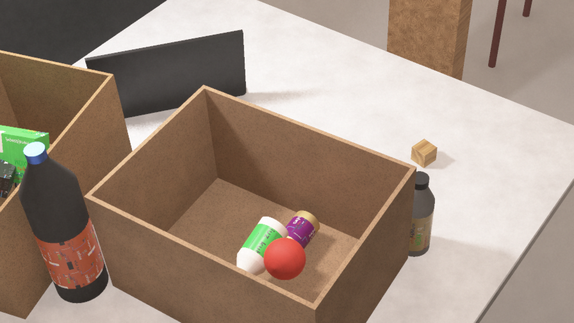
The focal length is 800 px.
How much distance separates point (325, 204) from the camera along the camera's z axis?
138.6cm

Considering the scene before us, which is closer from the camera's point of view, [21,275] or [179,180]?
[21,275]

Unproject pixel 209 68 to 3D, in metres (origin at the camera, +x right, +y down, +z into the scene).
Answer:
(-0.153, -0.184, 1.597)

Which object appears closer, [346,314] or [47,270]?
[346,314]

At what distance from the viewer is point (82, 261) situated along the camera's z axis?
4.163 ft

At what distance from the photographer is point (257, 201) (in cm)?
147.0

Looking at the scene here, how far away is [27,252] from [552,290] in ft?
5.24

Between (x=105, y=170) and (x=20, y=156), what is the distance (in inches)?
6.05

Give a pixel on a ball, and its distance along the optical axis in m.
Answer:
[284,259], 1.233 m

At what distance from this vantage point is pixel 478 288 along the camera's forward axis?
51.86 inches

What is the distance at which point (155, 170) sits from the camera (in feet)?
4.36

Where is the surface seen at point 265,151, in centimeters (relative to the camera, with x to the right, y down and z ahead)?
(-3.7, -1.7, 138.3)

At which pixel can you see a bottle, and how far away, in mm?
[62,227], 1203 mm

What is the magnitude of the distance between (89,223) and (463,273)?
2.019 feet

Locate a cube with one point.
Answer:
(423, 153)

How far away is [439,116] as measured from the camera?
1.62 meters

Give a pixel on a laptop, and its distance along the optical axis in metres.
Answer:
[175,71], 1.578 metres

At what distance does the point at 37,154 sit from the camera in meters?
1.14

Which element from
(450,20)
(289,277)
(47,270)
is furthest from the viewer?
(450,20)

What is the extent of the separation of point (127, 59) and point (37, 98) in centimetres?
18.7

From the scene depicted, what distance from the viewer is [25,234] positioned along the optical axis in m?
1.26
